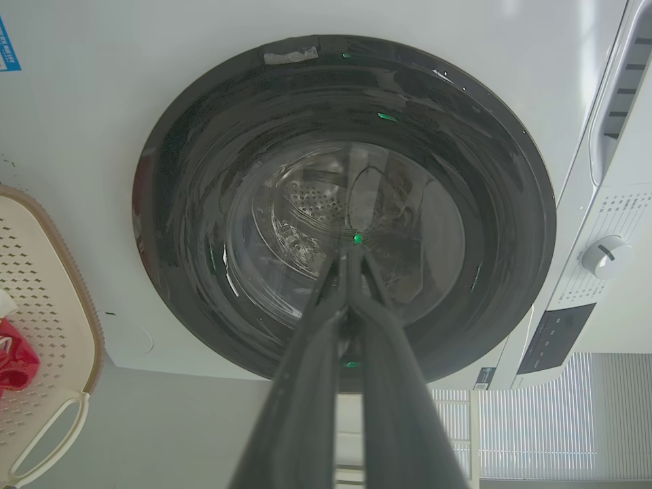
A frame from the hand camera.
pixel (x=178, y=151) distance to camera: 0.36 metres
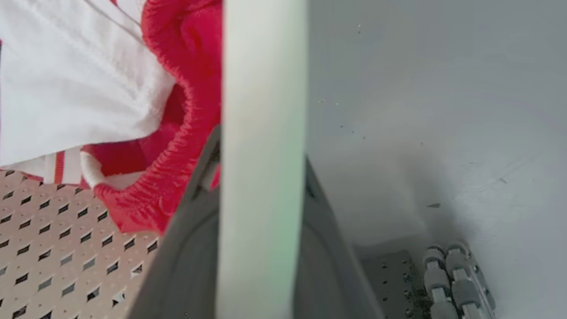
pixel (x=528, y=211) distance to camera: 0.54 metres
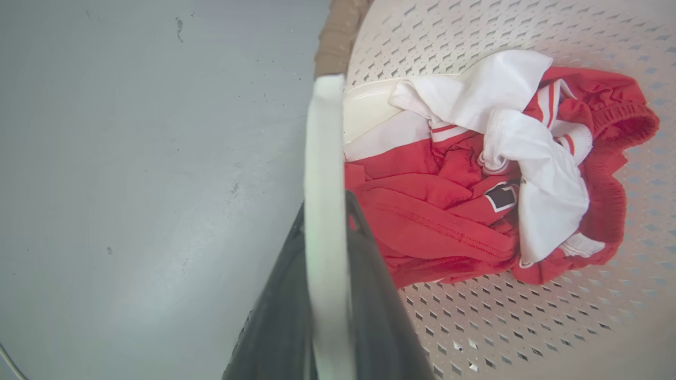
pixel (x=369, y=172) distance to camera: 0.25 metres
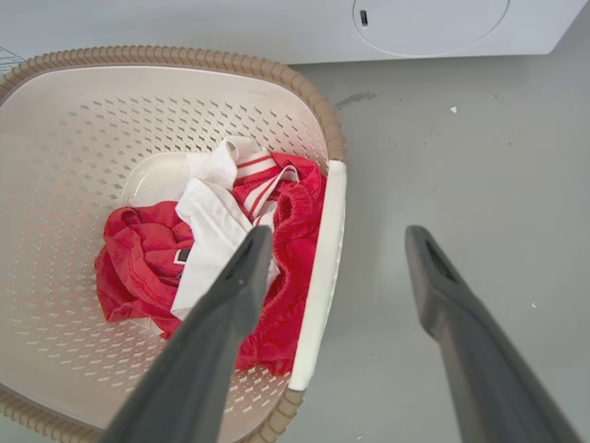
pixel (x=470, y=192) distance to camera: 0.32 metres
